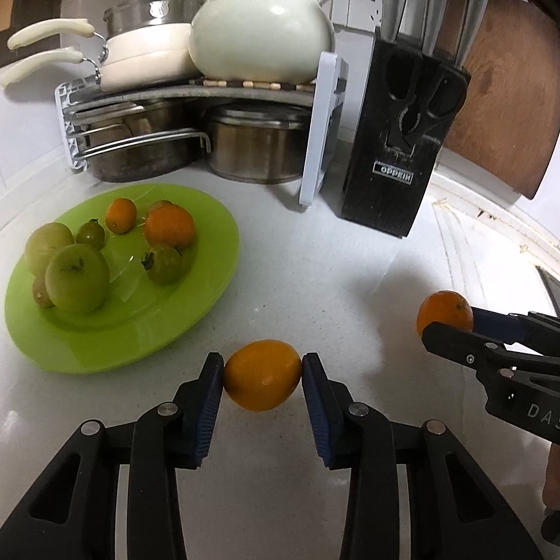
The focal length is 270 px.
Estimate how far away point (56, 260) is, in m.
0.136
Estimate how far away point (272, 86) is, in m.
0.194
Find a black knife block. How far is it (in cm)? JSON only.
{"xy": [386, 182], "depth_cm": 22.9}
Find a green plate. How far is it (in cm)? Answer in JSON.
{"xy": [141, 315], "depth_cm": 16.4}
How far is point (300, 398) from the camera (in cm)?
14.6
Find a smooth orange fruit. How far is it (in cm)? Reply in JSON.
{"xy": [264, 372], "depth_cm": 10.9}
